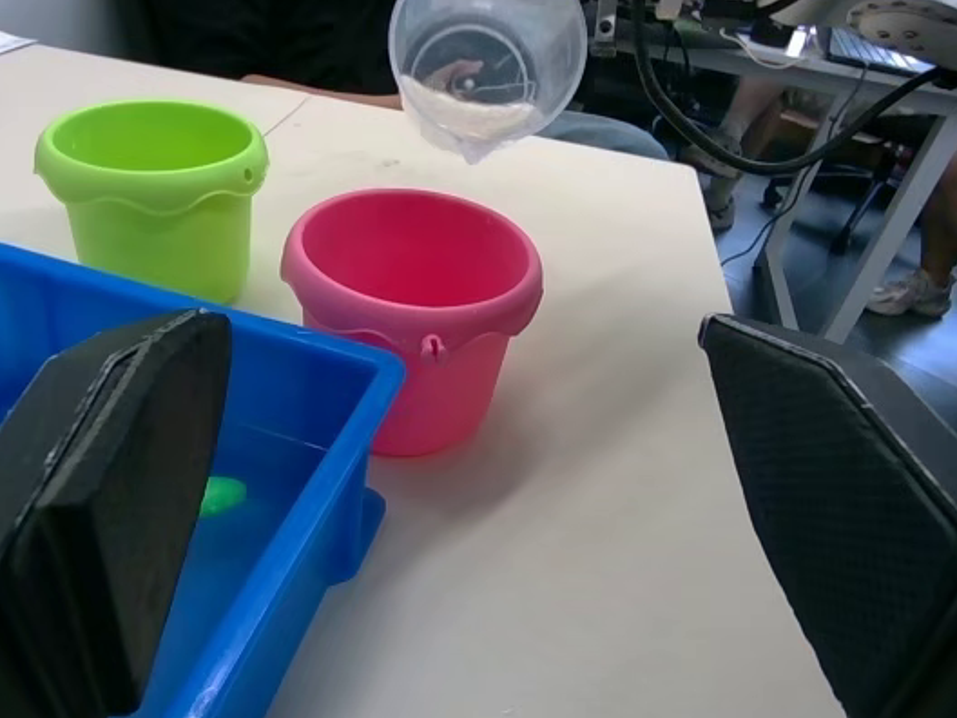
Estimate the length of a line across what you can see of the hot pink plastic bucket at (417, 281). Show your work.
Physical size ≈ 12.5 cm
Edges: (368, 190), (486, 409)
Apparent size = √((486 - 368)² + (409 - 190)²) = 249 px
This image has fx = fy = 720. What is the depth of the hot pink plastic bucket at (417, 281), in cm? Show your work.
Distance = focal length × physical size / apparent size = 720 × 12.5 / 249 = 36.1 cm
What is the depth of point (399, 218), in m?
0.371
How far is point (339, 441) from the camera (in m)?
0.228
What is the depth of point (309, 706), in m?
0.235
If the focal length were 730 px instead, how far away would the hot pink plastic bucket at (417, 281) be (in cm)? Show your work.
Distance = focal length × physical size / apparent size = 730 × 12.5 / 249 = 36.6 cm
